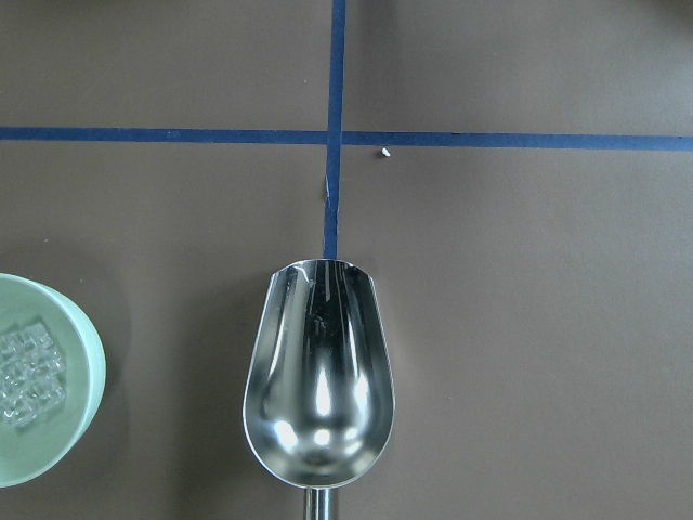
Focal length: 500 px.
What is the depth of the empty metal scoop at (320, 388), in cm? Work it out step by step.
True size: about 14.8 cm
Edges: (308, 487), (337, 261)
Size in pixels = sqrt((337 - 308)^2 + (487 - 261)^2) = 228 px
Depth = focal length * true size / size in pixels = 500 * 14.8 / 228 = 32.5 cm
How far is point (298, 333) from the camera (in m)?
0.339
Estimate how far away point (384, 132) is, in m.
0.366
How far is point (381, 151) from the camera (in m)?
0.365
